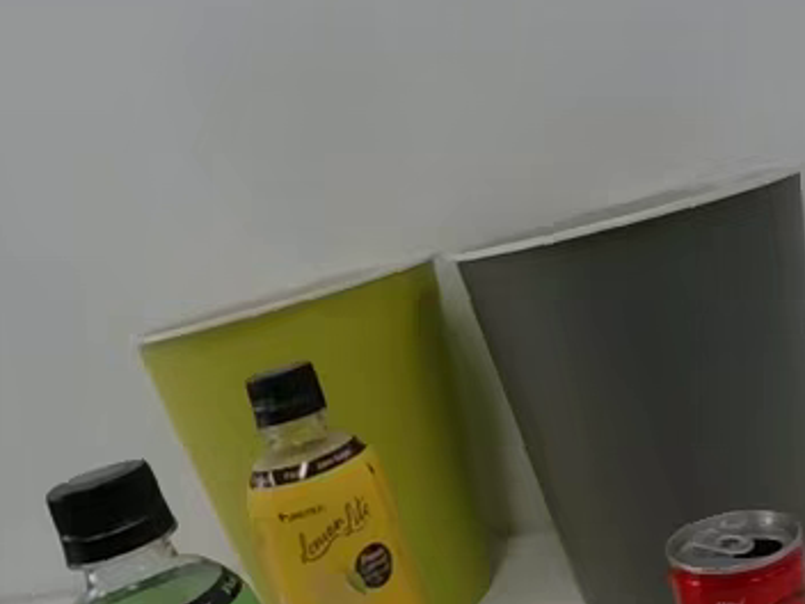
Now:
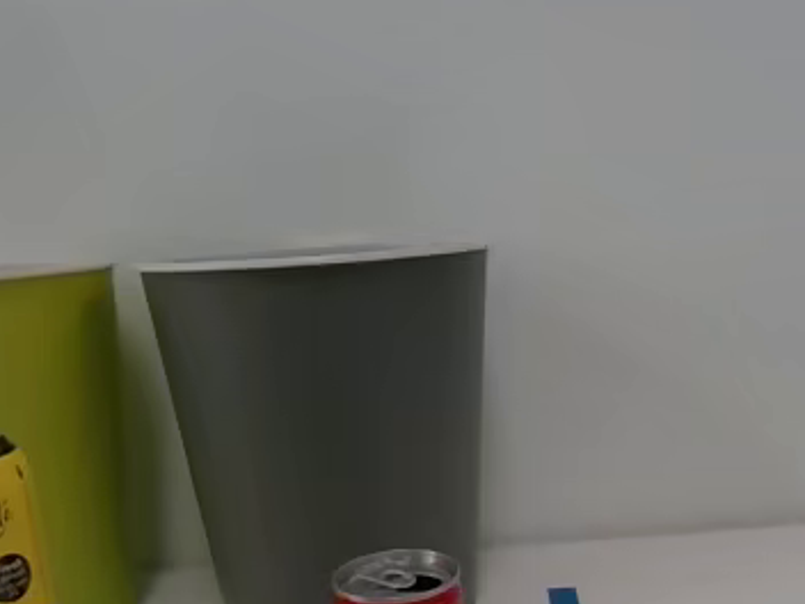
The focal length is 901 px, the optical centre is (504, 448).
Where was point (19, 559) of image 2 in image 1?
[381, 547]
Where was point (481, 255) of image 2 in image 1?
[793, 181]
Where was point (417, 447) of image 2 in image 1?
[745, 398]
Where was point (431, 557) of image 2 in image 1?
[768, 517]
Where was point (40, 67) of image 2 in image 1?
[349, 85]
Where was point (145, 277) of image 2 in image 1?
[461, 266]
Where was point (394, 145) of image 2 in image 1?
[687, 80]
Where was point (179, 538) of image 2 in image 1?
[524, 505]
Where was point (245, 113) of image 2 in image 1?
[535, 82]
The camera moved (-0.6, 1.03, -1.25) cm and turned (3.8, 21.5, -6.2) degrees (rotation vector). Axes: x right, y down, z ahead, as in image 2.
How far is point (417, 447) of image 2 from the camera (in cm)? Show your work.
Match in image 1: (745, 398)
Lens distortion: small
Without the rotation = (745, 398) rotated by (-3.8, -21.5, 6.2) degrees = (402, 466)
Shift in y = 466 − 447 = 19 px
Pixels from centre = 466 − 448 = 18 px
Depth = (focal length × move down − pixels from centre × move ahead) ÷ shift = (901 × 1.03 − 18 × (-1.25)) ÷ 19 = (928.03 − (-22.5)) ÷ 19 = 950.53 ÷ 19 = 50.0 cm
